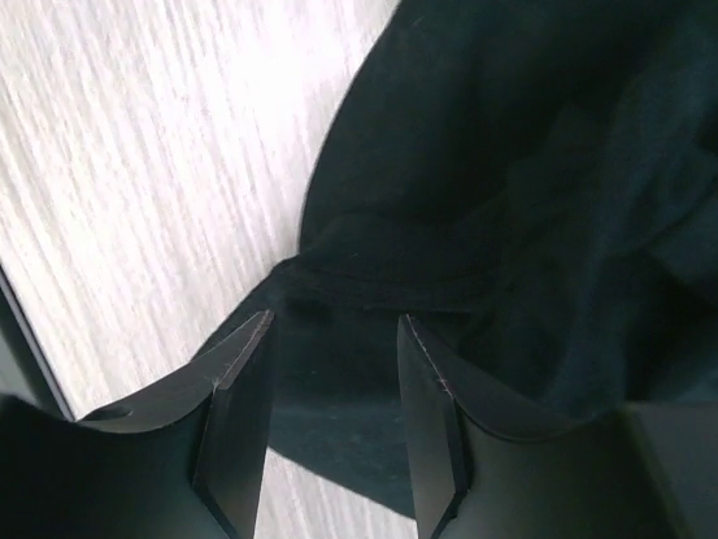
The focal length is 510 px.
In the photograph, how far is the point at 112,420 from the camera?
0.225ft

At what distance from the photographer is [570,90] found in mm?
169

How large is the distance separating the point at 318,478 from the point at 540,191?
18.6 centimetres

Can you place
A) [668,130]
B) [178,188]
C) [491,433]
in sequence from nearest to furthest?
1. [491,433]
2. [668,130]
3. [178,188]

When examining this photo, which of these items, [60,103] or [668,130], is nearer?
[668,130]

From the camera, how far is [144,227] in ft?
0.719

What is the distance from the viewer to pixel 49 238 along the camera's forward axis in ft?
0.750

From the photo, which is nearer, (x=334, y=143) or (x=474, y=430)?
(x=474, y=430)

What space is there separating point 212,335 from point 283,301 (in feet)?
0.189

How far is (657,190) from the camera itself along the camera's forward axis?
6.66 inches

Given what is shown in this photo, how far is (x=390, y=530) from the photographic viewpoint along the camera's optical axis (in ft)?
0.915

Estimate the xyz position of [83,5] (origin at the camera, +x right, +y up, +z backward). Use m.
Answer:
(-0.102, 0.098, -0.183)

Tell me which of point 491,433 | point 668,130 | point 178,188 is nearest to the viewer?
point 491,433

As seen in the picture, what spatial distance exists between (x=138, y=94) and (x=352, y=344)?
0.128m

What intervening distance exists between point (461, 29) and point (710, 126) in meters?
0.085

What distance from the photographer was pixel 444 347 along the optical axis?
0.115 m

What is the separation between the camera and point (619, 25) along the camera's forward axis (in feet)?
0.514

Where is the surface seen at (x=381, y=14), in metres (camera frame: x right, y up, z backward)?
(0.007, 0.086, -0.171)

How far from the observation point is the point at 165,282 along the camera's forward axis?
0.230 metres

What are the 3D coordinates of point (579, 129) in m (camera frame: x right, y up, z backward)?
(0.074, 0.047, -0.170)

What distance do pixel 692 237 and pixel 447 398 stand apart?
5.38 inches

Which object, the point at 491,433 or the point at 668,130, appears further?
the point at 668,130

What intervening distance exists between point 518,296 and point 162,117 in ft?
0.498
